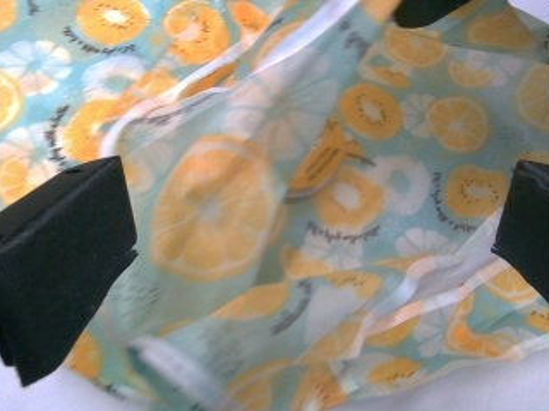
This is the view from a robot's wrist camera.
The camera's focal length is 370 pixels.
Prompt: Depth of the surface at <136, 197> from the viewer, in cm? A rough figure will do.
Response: From where the picture was taken, the surface at <136, 197> is about 12 centimetres away.

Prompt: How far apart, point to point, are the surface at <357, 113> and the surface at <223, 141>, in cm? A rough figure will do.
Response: The segment joining the surface at <357, 113> and the surface at <223, 141> has a length of 16 centimetres.

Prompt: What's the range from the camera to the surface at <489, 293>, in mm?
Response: In this image, the depth of the surface at <489, 293> is roughly 224 millimetres.

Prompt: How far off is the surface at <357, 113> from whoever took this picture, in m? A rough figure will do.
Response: The surface at <357, 113> sits 0.26 metres from the camera.

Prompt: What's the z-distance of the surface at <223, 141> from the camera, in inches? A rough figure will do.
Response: From where the picture was taken, the surface at <223, 141> is about 5 inches away.

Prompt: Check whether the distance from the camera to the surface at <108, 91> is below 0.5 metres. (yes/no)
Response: Yes

